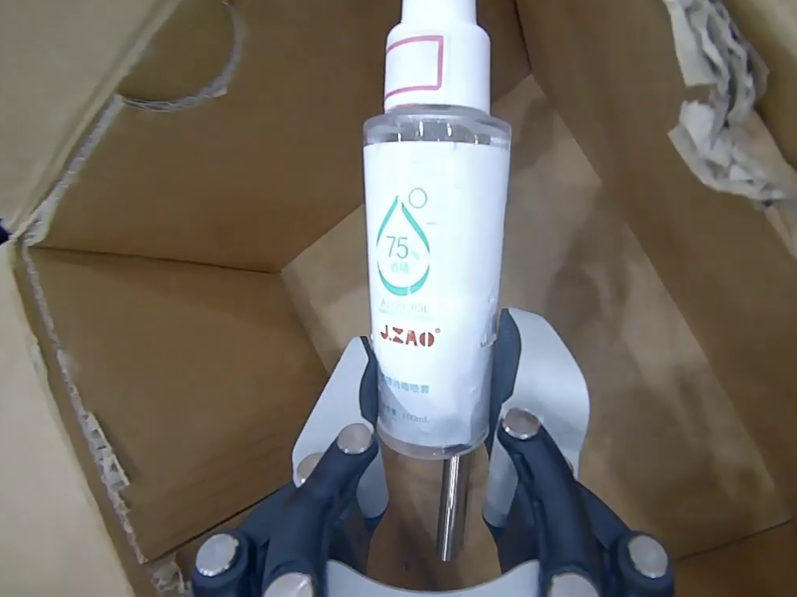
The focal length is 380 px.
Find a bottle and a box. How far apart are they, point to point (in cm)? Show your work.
Bottle: at (434, 246), depth: about 9.5 cm
Box: at (153, 350), depth: about 18.6 cm
Offset in the image plane: about 14.5 cm
Depth offset = 18.6 - 9.5 = 9.1 cm
Straight-line distance = sqrt(offset in the image plane^2 + depth offset^2) = sqrt(14.5^2 + 9.1^2) = 17.1 cm
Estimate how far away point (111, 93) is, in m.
0.121
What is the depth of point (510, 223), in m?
0.243
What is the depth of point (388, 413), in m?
0.116
